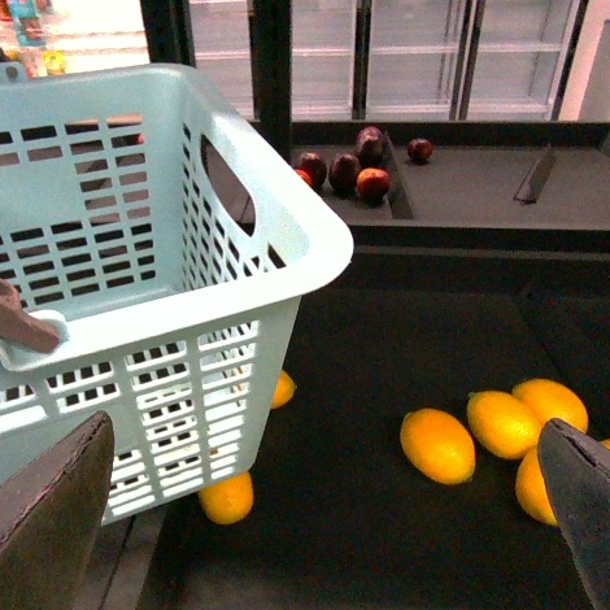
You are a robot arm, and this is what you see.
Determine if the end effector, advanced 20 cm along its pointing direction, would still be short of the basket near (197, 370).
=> No
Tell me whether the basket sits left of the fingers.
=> Yes
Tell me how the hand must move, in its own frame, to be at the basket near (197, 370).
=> Left 4.6 cm; down 6.4 cm; forward 10.8 cm
